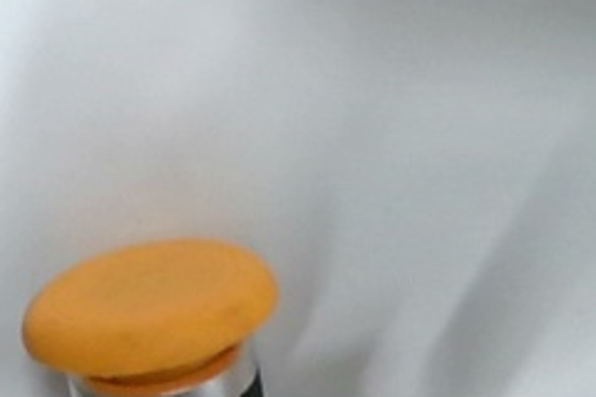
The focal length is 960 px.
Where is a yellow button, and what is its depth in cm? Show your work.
Location: (150, 311)
Endpoints: (22, 334), (277, 292)
Size in the image = √((277 - 22)² + (334 - 292)²) = 258 px
Real size ≈ 3.8 cm
Distance from the camera = focal length × real size / size in the image = 960 × 3.8 / 258 = 14.1 cm
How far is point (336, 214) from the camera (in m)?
0.16
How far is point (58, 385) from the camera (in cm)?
15.8
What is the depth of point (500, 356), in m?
0.17
